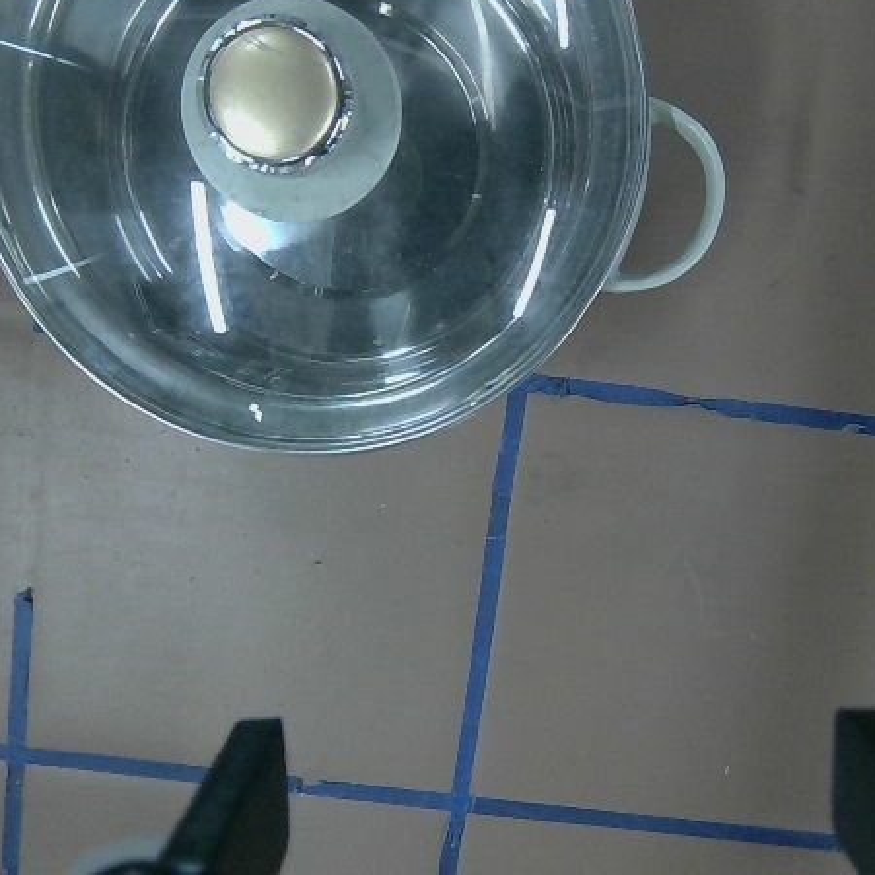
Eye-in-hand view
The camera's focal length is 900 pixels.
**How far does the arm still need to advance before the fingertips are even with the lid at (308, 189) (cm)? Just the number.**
13.2

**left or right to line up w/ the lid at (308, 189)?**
left

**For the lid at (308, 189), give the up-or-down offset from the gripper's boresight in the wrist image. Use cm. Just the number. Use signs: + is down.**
-11.1

